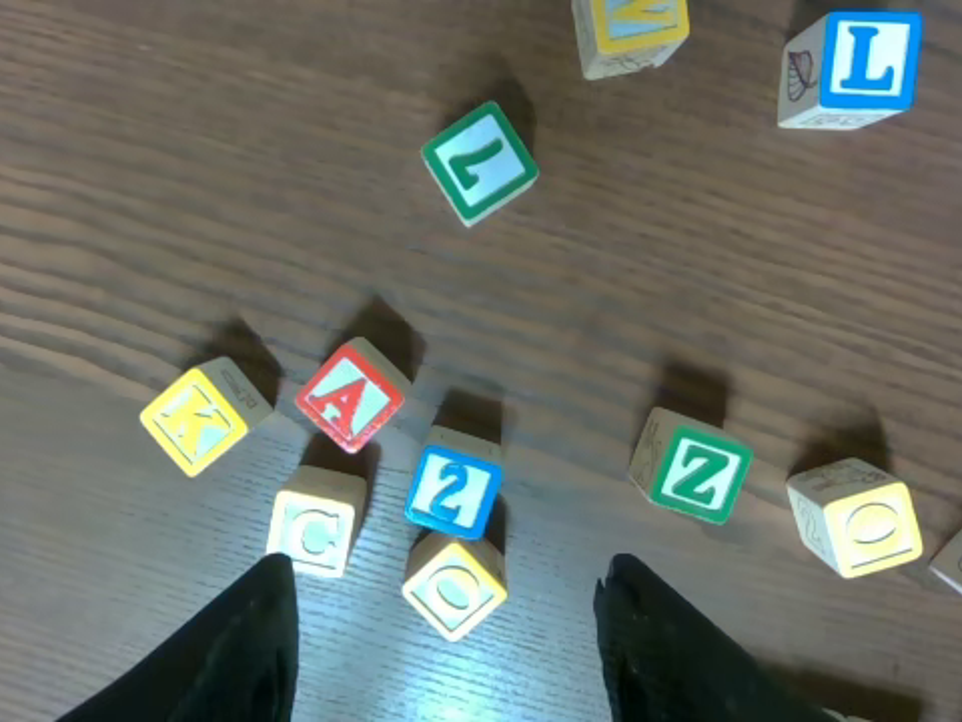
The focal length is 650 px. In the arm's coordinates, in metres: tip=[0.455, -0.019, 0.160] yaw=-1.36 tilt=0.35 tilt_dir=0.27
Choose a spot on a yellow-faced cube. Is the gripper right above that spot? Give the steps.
Yellow-faced cube: pixel (457, 582)
Spot straight below the gripper: (448, 401)
Error right in the image ≈ 0.004 m
Error up in the image ≈ -0.062 m
Image right, in the arm's axes = (cos(yaw), sin(yaw)) = (cos(-1.36), sin(-1.36)) = (0.209, -0.978)
Image up, in the arm's axes = (-sin(yaw), cos(yaw)) = (0.978, 0.209)
Move = error right · image right + error up · image up = 0.004 · (0.209, -0.978) + (-0.062) · (0.978, 0.209) = (-0.060, -0.017) m
Target = tip + move = (0.455, -0.019) + (-0.060, -0.017) = (0.395, -0.036) m
Length of the move = √((-0.060)² + (-0.017)²) = 0.062 m
Lined up (within 0.02 m)? 0.062 ≥ 0.02, so no
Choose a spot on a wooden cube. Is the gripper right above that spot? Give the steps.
Wooden cube: pixel (688, 468)
Spot straight below the gripper: (448, 401)
Error right in the image ≈ 0.085 m
Error up in the image ≈ -0.017 m
Image right, in the arm's axes = (cos(yaw), sin(yaw)) = (cos(-1.36), sin(-1.36)) = (0.209, -0.978)
Image up, in the arm's axes = (-sin(yaw), cos(yaw)) = (0.978, 0.209)
Move = error right · image right + error up · image up = 0.085 · (0.209, -0.978) + (-0.017) · (0.978, 0.209) = (0.001, -0.087) m
Target = tip + move = (0.455, -0.019) + (0.001, -0.087) = (0.456, -0.106) m
Length of the move = √(0.001² + (-0.087)²) = 0.087 m
Lined up (within 0.02 m)? 0.087 ≥ 0.02, so no
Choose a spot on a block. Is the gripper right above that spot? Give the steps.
Block: pixel (848, 79)
Spot straight below the gripper: (448, 401)
Error right in the image ≈ 0.129 m
Error up in the image ≈ 0.114 m
Image right, in the arm's axes = (cos(yaw), sin(yaw)) = (cos(-1.36), sin(-1.36)) = (0.209, -0.978)
Image up, in the arm's axes = (-sin(yaw), cos(yaw)) = (0.978, 0.209)
Move = error right · image right + error up · image up = 0.129 · (0.209, -0.978) + 0.114 · (0.978, 0.209) = (0.138, -0.102) m
Target = tip + move = (0.455, -0.019) + (0.138, -0.102) = (0.593, -0.121) m
Length of the move = √(0.138² + (-0.102)²) = 0.172 m
Lined up (within 0.02 m)? 0.172 ≥ 0.02, so no
